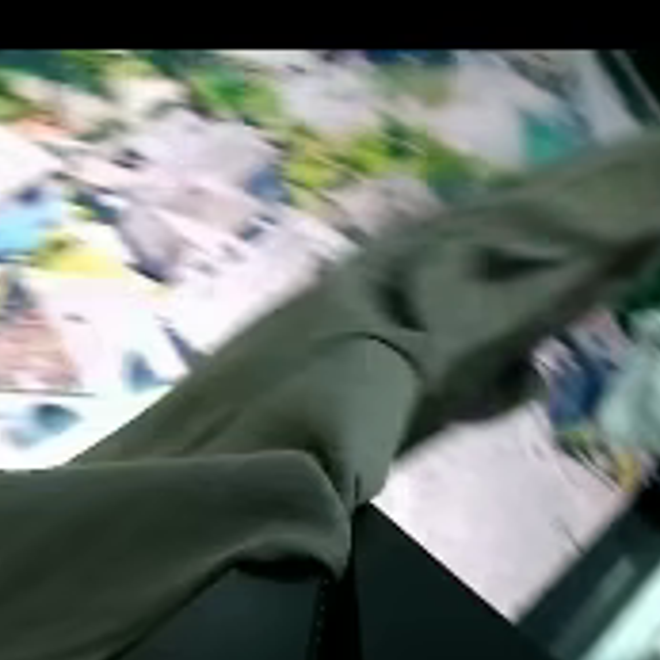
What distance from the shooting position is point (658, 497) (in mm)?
864

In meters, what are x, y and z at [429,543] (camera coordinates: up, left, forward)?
(-0.167, -0.077, 0.707)

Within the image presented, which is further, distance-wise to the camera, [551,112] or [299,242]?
[551,112]

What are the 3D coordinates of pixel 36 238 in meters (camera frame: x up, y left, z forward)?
(0.064, 0.207, 0.652)

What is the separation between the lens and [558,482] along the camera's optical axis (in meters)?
0.806

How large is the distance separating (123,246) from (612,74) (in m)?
0.750

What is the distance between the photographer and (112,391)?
62.9 centimetres

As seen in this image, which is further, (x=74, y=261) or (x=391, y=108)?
(x=391, y=108)

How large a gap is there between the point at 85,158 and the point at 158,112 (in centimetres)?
8.5

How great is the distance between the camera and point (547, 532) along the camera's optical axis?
77.5 centimetres

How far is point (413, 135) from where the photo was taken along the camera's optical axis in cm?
91.3

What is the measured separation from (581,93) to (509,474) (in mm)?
548

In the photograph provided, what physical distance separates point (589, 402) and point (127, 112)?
486 millimetres

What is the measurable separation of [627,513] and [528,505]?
120 mm

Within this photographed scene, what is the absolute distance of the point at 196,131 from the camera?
30.26 inches

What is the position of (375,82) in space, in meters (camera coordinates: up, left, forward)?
(0.244, -0.045, 0.918)

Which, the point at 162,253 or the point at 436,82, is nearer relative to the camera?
the point at 162,253

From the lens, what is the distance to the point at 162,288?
686mm

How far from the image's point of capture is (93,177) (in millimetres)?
699

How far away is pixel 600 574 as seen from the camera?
0.784m

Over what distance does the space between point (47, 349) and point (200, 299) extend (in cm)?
12.7
